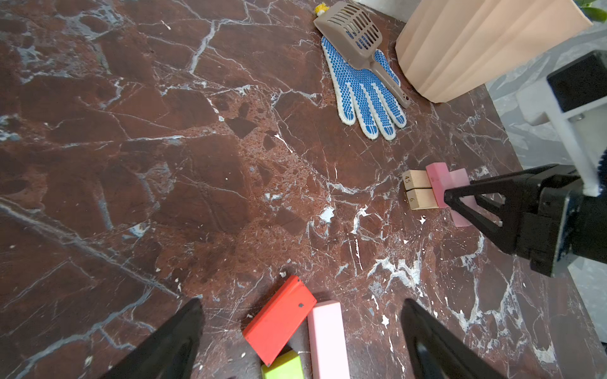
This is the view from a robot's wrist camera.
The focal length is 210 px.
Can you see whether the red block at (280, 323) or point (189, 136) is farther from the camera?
Point (189, 136).

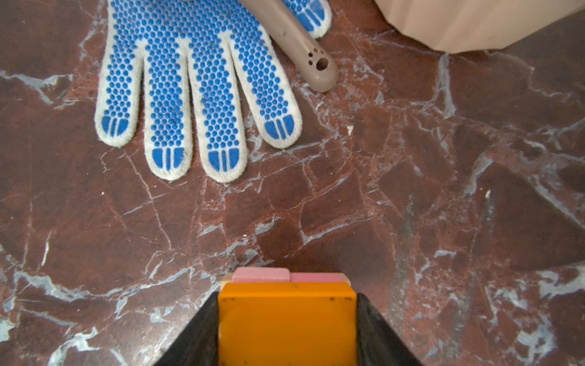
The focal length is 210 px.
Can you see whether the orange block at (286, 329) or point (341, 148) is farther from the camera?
Point (341, 148).

